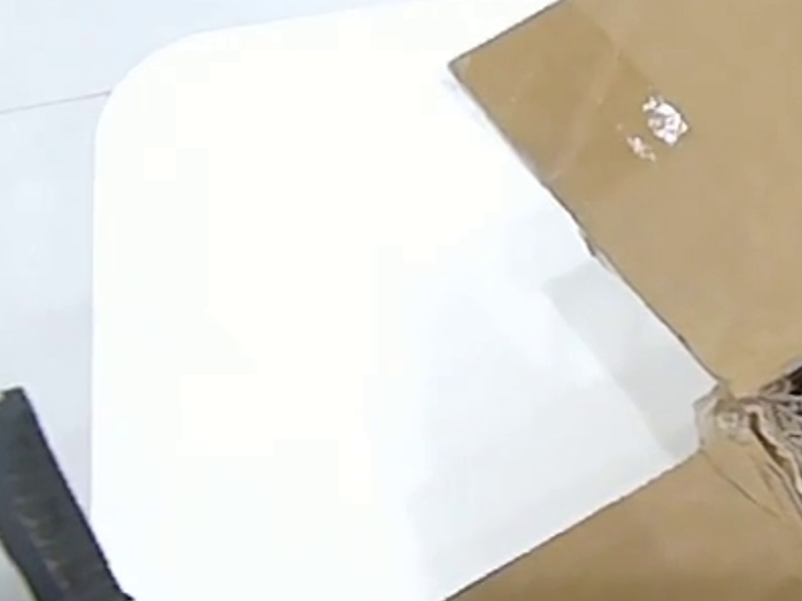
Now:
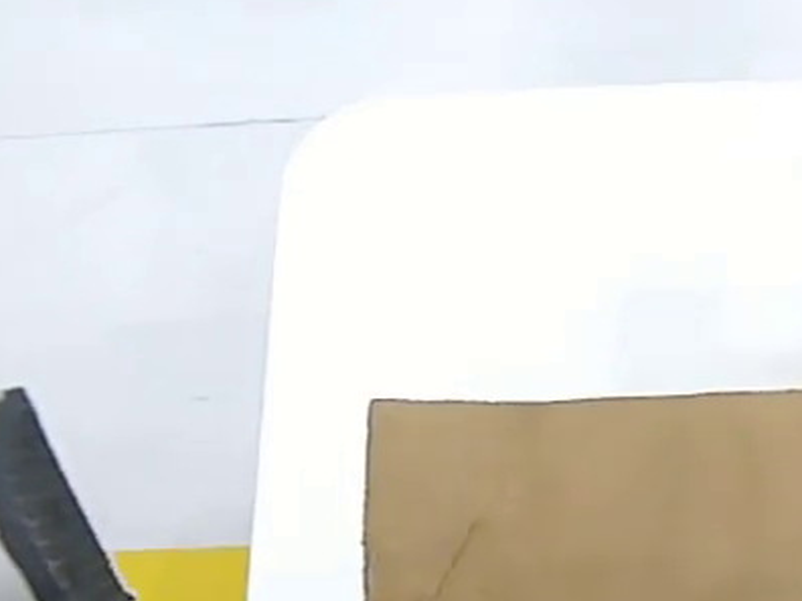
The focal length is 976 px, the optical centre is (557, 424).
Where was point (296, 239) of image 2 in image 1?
[113, 197]
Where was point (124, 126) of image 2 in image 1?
[16, 106]
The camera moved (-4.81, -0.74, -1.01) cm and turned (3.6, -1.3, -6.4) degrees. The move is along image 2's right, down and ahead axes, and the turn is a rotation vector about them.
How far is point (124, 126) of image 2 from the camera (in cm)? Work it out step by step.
Match in image 1: (16, 106)
Lens distortion: too large to triangulate
Estimated depth ≈ 129.8 cm
